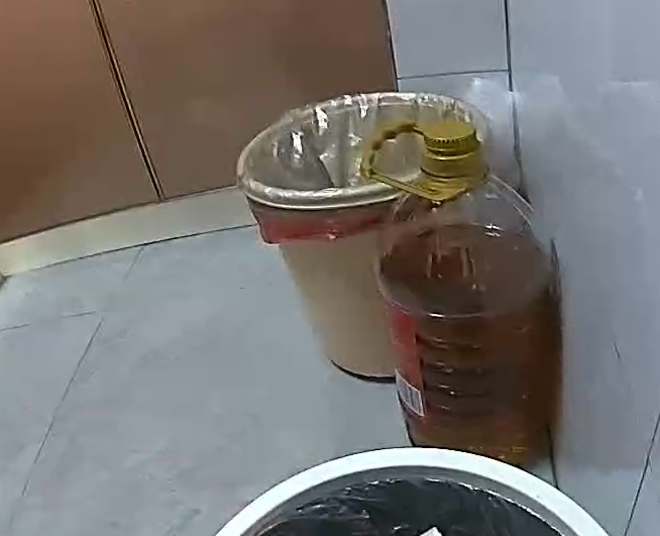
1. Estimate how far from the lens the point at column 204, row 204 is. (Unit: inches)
44.0
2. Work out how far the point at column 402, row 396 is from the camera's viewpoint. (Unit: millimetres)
610
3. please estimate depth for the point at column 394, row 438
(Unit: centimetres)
67.3
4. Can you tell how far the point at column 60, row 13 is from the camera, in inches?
35.8
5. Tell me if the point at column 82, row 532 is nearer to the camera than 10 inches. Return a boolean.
False
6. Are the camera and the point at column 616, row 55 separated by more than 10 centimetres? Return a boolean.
True
